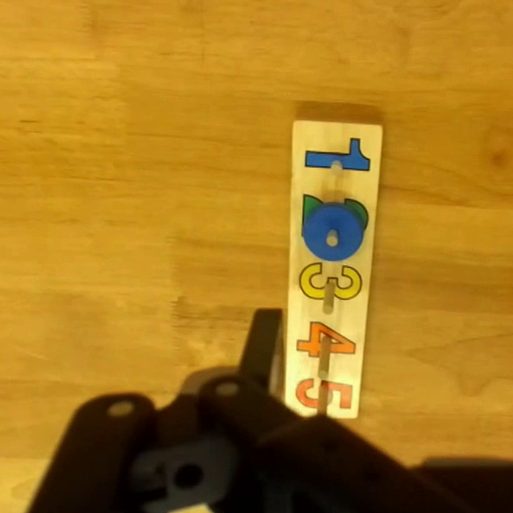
To grasp the disc at (349, 232), what opening width is needed? Tell me briefly.
Maybe 1.5 inches.
Need depth of the disc at (349, 232) from the camera. Tell me briefly.
About 14.2 inches.
